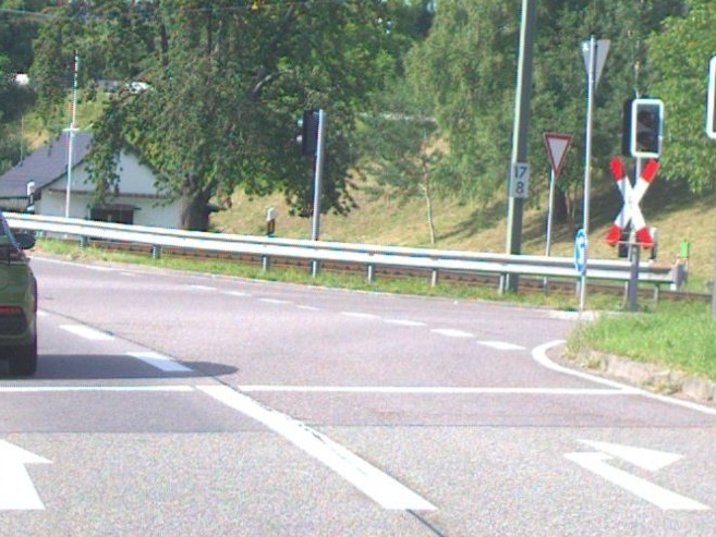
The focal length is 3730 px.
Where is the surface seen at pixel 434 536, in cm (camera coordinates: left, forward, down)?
(-33, 1629, 116)

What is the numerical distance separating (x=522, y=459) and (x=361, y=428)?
263cm

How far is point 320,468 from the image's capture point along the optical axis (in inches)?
785

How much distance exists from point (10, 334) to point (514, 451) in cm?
824

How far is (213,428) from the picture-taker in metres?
23.2

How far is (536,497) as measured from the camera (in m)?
18.4

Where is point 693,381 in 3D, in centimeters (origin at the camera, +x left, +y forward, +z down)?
(-258, 2885, 86)

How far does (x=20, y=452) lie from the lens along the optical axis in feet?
69.0

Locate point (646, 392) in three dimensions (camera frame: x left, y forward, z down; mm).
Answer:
(-2138, 27808, 914)

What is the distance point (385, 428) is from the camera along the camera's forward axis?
76.6 ft

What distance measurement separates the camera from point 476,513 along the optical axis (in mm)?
17571

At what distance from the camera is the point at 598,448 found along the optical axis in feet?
71.3

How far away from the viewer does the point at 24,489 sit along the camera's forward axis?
18.6 meters

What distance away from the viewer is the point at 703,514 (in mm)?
17741
